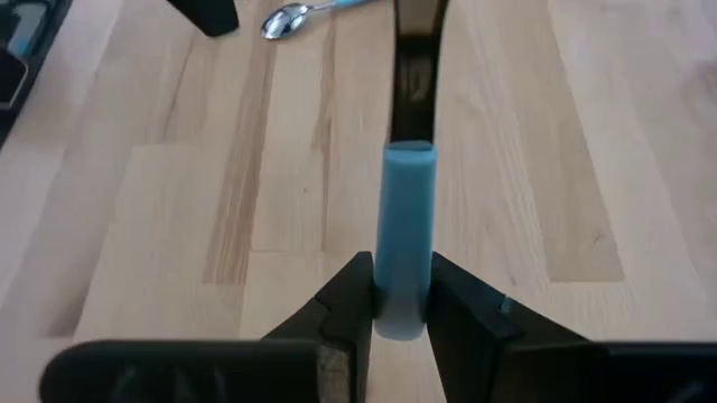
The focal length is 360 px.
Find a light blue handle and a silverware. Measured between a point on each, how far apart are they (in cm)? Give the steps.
Light blue handle: at (404, 247), depth ≈ 7.8 cm
Silverware: at (285, 21), depth ≈ 29.9 cm
Gap across the image ≈ 17.5 cm
Depth gap = 29.9 - 7.8 = 22.1 cm
Total distance = √(gap across the image² + depth gap²) = √(17.5² + 22.1²) = 28.2 cm
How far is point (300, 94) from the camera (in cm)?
27.4
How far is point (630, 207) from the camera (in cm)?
24.0
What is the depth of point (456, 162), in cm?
25.2
